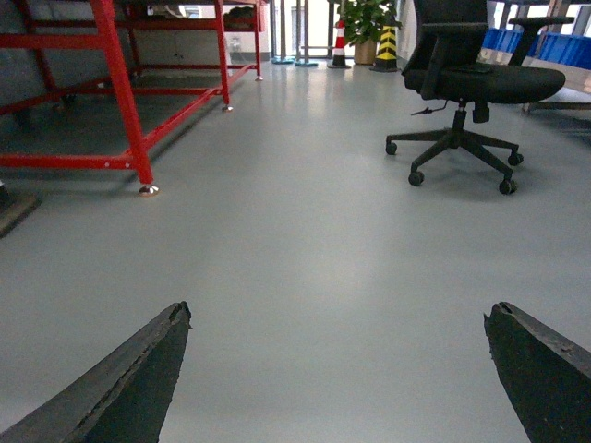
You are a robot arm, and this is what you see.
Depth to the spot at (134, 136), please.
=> 137.1 cm
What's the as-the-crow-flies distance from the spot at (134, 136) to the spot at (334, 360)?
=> 110.1 cm
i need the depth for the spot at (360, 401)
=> 71.5 cm
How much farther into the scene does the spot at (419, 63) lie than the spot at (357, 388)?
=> 83.5 cm
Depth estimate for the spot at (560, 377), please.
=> 7.3 cm
